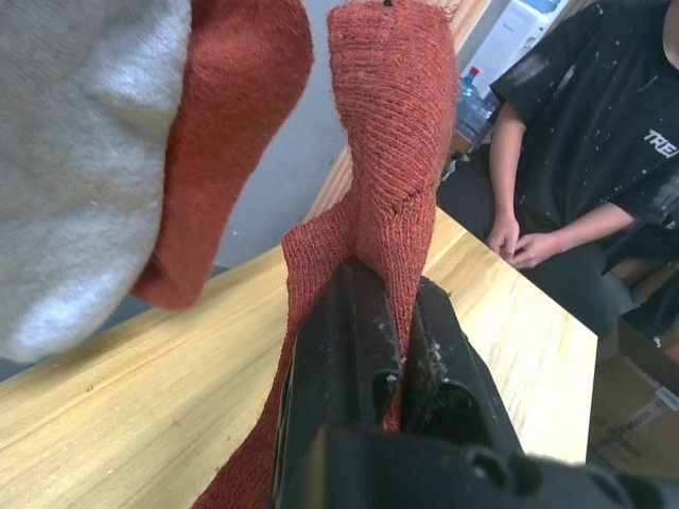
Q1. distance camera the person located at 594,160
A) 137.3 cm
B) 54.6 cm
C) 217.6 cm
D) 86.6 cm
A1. D) 86.6 cm

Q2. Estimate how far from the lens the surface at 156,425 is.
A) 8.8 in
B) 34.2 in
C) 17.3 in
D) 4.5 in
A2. A) 8.8 in

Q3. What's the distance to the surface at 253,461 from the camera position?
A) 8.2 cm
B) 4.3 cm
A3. A) 8.2 cm

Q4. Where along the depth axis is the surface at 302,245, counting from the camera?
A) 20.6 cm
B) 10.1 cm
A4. B) 10.1 cm

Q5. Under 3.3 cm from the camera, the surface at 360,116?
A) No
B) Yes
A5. A) No

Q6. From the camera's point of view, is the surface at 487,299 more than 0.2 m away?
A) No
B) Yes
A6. B) Yes

